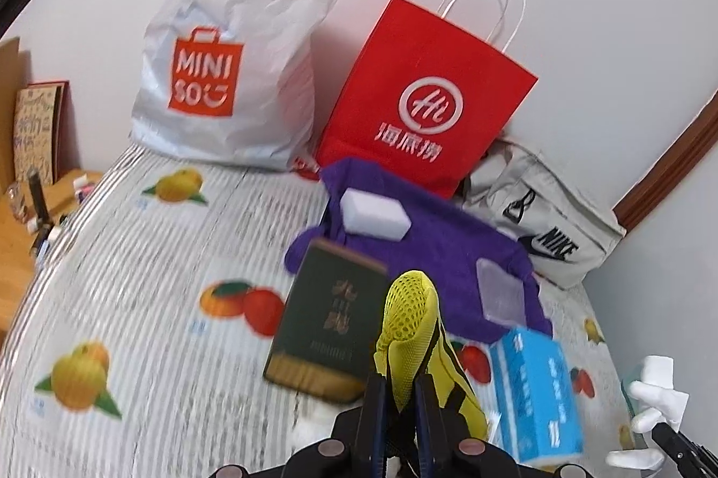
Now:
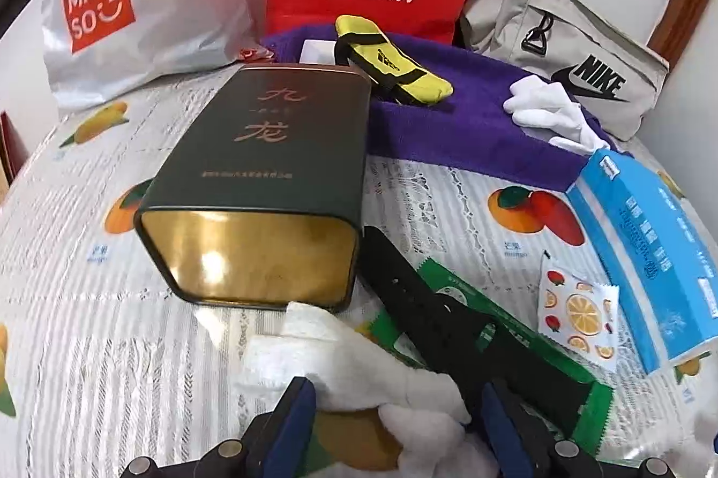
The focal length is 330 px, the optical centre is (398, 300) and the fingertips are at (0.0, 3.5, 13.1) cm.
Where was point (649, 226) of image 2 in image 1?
[527, 386]
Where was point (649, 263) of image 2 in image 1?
[520, 408]
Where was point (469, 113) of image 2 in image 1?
[445, 270]
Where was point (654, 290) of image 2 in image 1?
[519, 424]
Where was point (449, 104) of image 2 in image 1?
[433, 262]
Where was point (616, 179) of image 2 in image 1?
[519, 352]
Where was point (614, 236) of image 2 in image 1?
[508, 385]
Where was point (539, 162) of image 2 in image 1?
[477, 327]
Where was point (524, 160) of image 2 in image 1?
[467, 325]
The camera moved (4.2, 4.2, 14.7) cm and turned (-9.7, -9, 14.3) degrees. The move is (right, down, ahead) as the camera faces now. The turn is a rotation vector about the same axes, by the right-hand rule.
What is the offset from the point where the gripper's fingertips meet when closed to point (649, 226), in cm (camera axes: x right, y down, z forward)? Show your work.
Match in image 1: (527, 386)
Lens distortion: too large to triangulate
Estimated depth ≈ 15.8 cm
Right of the camera ≈ 15.7 cm
Down from the camera ≈ -4.7 cm
Offset = (right, down, depth) - fingertips = (15.7, -4.7, 15.8) - (0.0, 3.5, 13.1) = (15.7, -8.2, 2.7) cm
Would closing now pinch that exact spot? no
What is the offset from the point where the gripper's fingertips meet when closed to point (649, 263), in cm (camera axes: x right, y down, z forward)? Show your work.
Match in image 1: (520, 408)
Lens distortion: too large to triangulate
Estimated depth ≈ 16.1 cm
Right of the camera ≈ 15.6 cm
Down from the camera ≈ -2.3 cm
Offset = (right, down, depth) - fingertips = (15.6, -2.3, 16.1) - (0.0, 3.5, 13.1) = (15.6, -5.8, 3.0) cm
Would closing now pinch that exact spot? no
